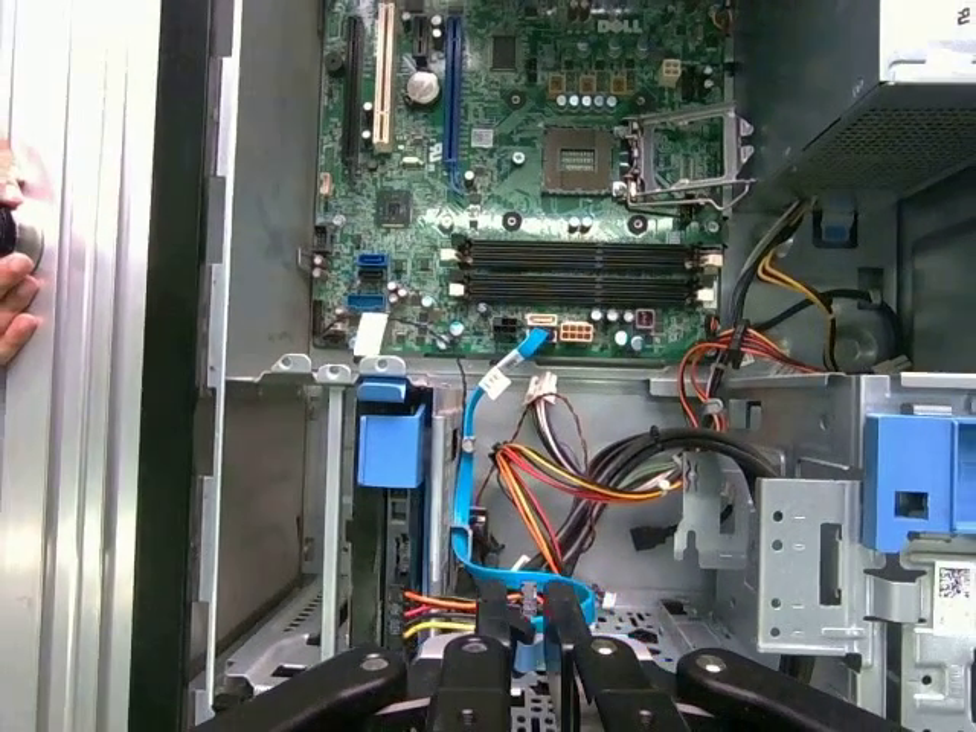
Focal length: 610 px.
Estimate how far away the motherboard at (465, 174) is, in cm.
35.5
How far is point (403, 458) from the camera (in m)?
0.220
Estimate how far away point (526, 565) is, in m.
0.299
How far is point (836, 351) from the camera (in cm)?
35.3
